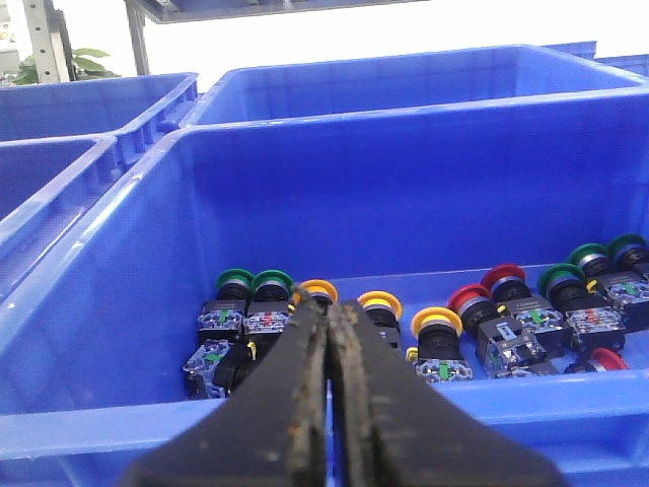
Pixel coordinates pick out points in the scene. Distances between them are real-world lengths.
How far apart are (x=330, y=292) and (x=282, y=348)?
0.327m

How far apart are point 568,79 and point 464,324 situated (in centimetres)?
34.0

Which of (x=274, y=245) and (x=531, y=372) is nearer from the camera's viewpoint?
(x=531, y=372)

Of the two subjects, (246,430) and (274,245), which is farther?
(274,245)

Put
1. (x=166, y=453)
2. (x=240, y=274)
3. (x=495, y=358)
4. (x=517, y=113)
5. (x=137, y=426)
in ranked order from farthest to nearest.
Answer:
(x=240, y=274) > (x=517, y=113) > (x=495, y=358) > (x=137, y=426) > (x=166, y=453)

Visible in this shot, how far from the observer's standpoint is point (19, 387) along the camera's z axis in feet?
0.602

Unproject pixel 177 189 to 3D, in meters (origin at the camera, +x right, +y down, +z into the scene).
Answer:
(-0.114, -0.024, 0.384)

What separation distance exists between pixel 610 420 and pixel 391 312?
226mm

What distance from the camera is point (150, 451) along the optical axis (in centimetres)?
6.2

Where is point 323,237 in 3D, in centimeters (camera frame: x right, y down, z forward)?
(-0.1, 1.6, 45.5)

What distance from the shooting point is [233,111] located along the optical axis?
64.3 centimetres

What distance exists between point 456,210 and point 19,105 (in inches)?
24.31

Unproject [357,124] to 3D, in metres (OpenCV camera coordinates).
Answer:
(0.026, -0.079, 0.409)

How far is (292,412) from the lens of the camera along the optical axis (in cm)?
7.0

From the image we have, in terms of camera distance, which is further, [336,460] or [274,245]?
[274,245]

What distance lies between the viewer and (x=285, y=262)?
465 millimetres

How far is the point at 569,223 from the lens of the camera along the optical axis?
0.454m

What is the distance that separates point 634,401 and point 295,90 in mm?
639

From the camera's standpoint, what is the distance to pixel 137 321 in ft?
0.949

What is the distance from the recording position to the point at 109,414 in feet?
0.509

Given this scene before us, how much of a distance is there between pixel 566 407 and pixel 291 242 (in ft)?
1.079

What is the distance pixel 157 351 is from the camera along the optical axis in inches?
12.33

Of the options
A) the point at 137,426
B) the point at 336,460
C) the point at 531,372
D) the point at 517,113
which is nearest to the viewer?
the point at 336,460
